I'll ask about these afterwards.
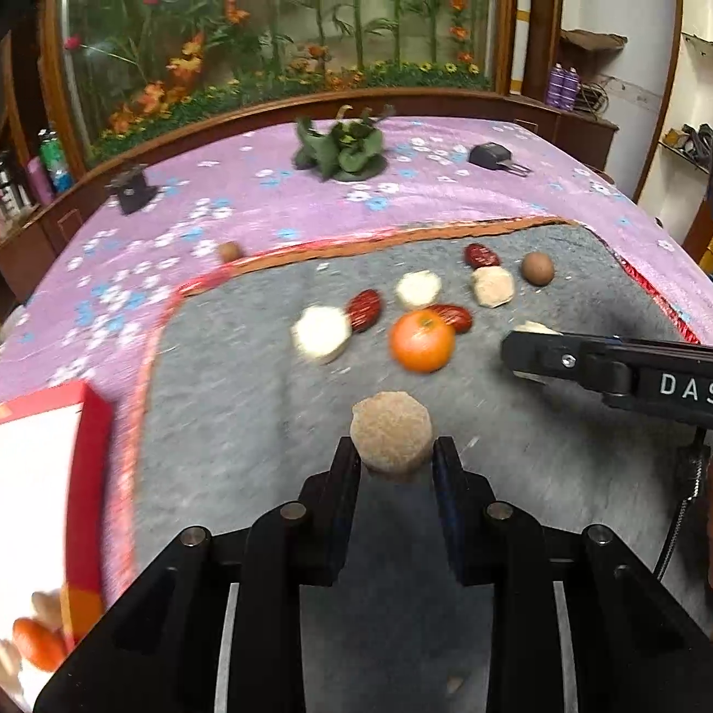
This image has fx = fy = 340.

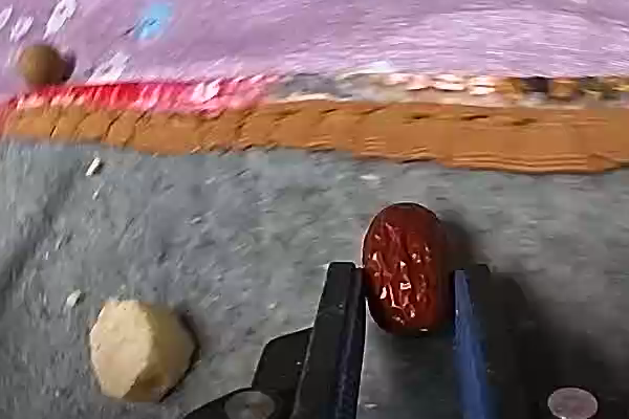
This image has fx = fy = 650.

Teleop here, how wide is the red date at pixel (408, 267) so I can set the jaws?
1.7 cm

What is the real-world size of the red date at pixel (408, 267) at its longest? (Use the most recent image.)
2.6 cm

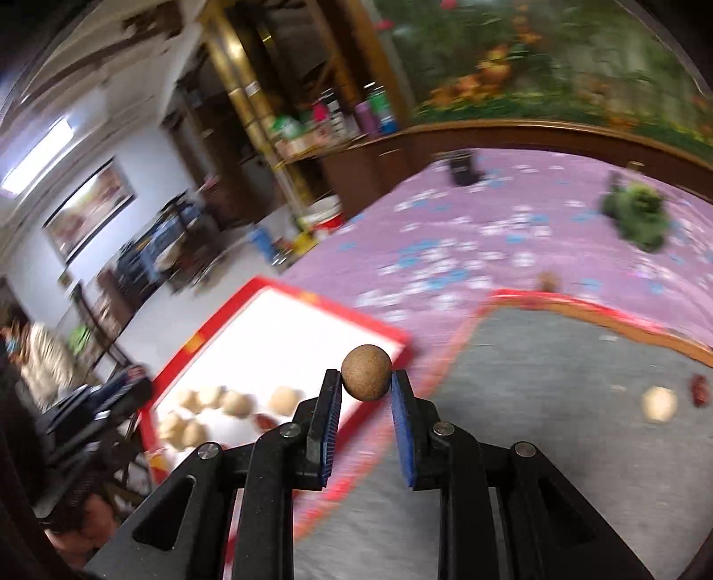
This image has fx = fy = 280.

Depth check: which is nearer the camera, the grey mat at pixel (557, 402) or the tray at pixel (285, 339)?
The grey mat

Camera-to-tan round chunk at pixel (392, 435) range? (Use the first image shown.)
10.5 cm

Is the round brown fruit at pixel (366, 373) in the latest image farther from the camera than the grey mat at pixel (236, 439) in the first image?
No

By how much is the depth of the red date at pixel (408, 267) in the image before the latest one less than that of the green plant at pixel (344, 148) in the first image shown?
23.1 cm

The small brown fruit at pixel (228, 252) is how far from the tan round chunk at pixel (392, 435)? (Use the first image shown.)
21.8 cm

